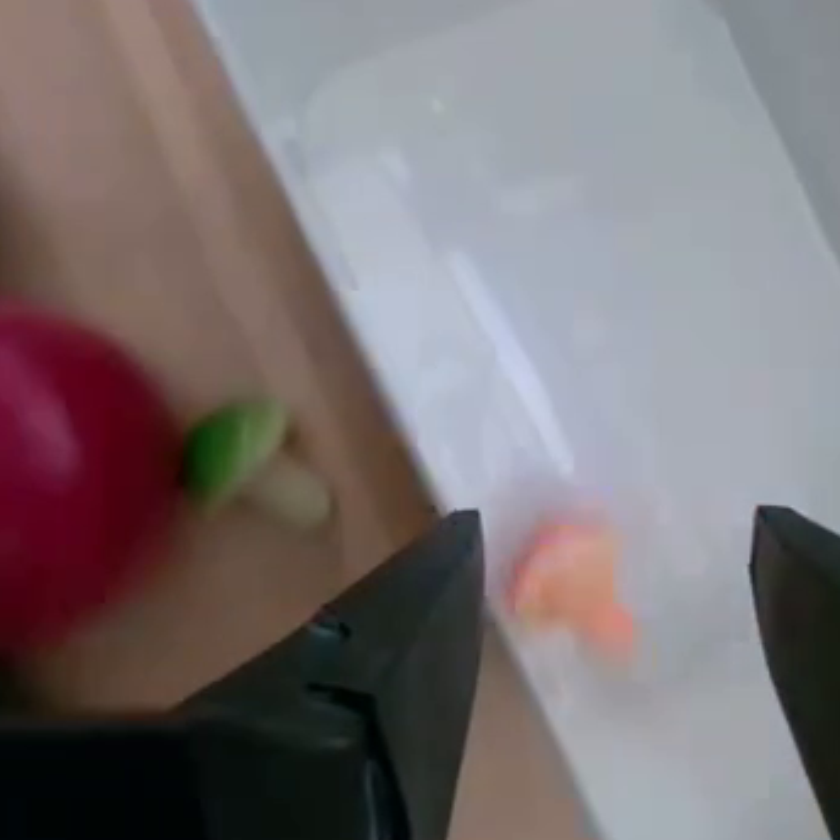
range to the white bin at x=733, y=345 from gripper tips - 12 centimeters
